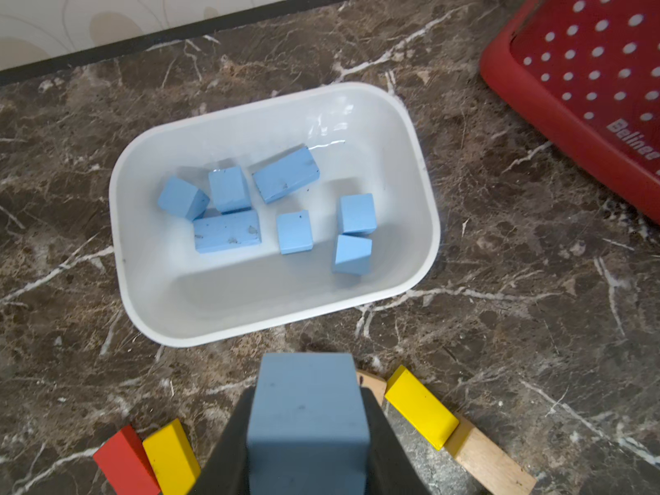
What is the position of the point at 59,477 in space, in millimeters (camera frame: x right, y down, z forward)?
(-244, 194, 228)

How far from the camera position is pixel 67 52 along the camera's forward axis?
0.301 meters

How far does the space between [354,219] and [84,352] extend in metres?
0.279

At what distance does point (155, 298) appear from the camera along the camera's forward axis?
0.214 metres

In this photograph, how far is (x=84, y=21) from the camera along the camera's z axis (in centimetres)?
28.2

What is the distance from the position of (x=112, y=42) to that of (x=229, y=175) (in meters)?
0.245

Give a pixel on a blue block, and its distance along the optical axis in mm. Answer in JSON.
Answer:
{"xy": [305, 399], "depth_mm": 76}

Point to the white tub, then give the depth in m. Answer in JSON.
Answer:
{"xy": [153, 300], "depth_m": 0.210}

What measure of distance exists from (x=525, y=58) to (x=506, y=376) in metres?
0.270

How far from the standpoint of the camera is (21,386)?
23.5 cm

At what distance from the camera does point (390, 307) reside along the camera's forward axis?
0.271 meters

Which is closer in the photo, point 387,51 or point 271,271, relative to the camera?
point 271,271

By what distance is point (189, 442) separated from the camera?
0.241 meters

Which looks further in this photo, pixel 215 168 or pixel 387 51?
pixel 387 51

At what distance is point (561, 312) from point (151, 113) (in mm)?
450

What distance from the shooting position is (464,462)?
22.9 centimetres

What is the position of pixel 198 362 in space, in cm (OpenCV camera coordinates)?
(-12.4, 10.1, 25.0)

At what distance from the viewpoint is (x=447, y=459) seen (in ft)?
0.840
